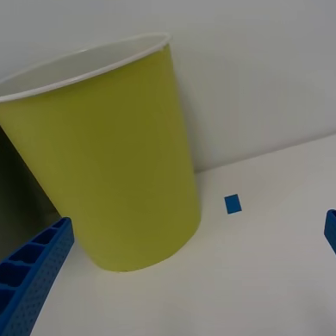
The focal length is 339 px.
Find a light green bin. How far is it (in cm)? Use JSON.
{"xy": [115, 168], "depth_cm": 32.6}
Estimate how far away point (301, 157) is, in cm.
51.0
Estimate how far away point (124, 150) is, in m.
0.321
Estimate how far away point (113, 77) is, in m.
0.287
